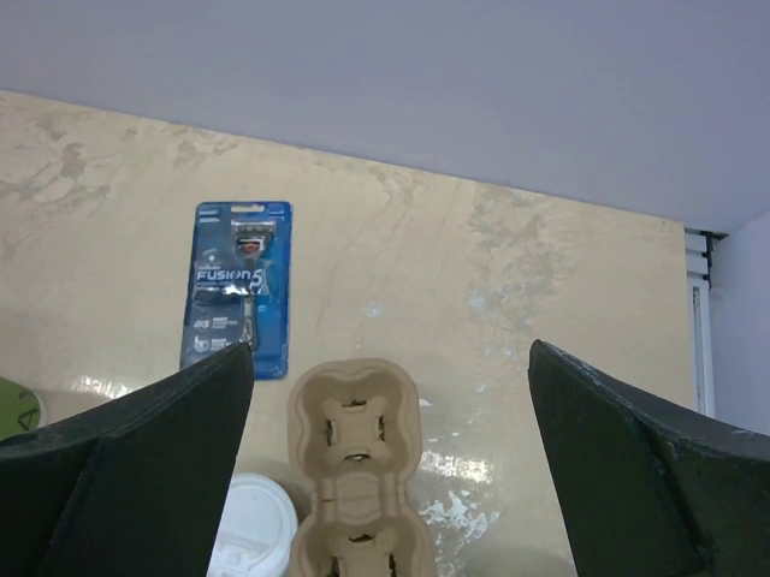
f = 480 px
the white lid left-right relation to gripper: Left
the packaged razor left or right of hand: Left
